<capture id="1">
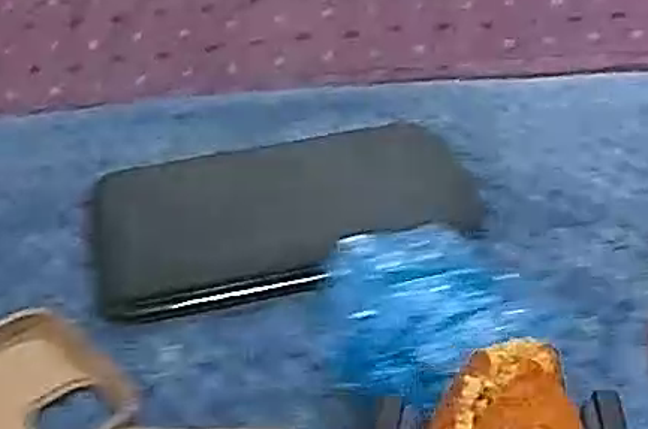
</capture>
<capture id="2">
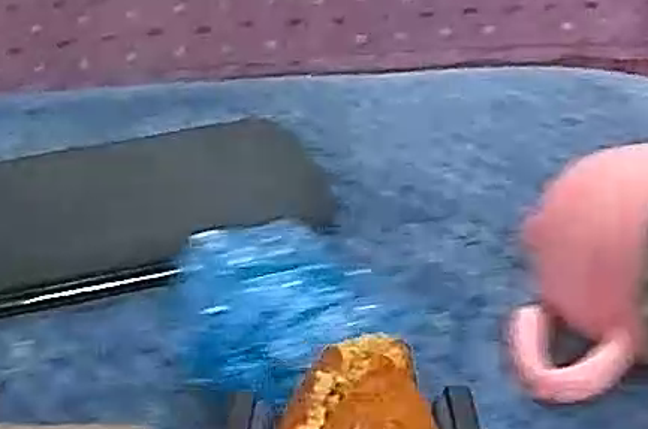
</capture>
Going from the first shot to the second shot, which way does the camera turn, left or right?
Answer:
Right
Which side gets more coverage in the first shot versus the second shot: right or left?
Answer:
Left
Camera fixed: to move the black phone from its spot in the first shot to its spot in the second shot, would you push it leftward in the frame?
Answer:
Yes
